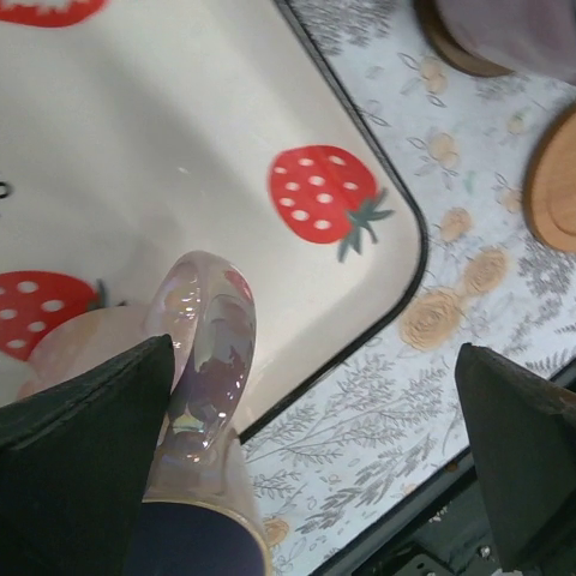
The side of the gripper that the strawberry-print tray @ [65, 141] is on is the left.
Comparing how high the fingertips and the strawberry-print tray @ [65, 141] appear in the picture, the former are lower.
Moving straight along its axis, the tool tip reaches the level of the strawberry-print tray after 8.6 centimeters.
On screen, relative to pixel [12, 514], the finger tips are higher.
